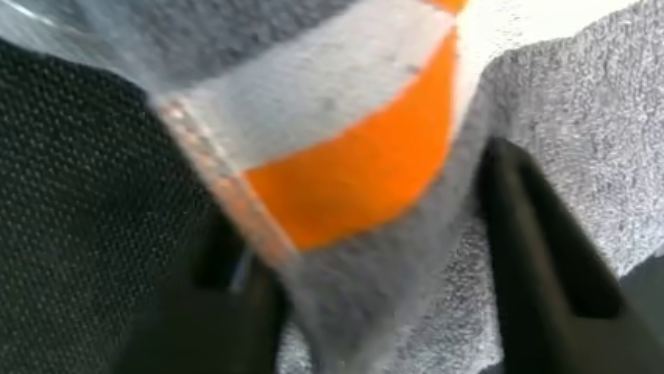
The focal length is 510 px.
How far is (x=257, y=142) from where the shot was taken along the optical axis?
76 mm

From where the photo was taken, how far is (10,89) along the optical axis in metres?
0.08

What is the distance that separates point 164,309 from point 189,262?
1.0cm

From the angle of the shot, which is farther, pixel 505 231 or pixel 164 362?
pixel 505 231

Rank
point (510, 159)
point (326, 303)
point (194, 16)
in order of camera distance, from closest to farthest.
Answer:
point (194, 16) → point (326, 303) → point (510, 159)

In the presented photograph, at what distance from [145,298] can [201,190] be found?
0.03 m

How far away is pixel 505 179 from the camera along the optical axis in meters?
0.11

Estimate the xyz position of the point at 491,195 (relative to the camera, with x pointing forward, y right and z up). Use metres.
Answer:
(0.113, 0.036, -0.002)

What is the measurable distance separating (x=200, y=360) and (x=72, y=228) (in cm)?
3.9

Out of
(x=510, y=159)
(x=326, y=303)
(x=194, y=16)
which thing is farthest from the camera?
(x=510, y=159)

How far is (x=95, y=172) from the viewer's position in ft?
0.29

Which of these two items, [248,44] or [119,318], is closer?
[248,44]

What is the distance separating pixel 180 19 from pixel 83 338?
0.224ft

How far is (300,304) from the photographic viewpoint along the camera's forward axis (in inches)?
3.50

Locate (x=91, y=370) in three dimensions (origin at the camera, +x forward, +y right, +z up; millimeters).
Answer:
(103, -50, -38)

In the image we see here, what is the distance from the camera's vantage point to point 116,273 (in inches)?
3.91

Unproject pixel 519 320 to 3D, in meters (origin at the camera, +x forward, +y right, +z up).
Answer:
(0.091, 0.034, -0.024)

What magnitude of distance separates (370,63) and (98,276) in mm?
66

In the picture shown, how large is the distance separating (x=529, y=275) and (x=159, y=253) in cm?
7.2

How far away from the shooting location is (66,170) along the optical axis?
8.7 centimetres

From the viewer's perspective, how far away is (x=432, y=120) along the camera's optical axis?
87mm

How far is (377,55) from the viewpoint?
7.9cm

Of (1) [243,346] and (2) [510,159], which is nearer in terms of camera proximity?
(1) [243,346]
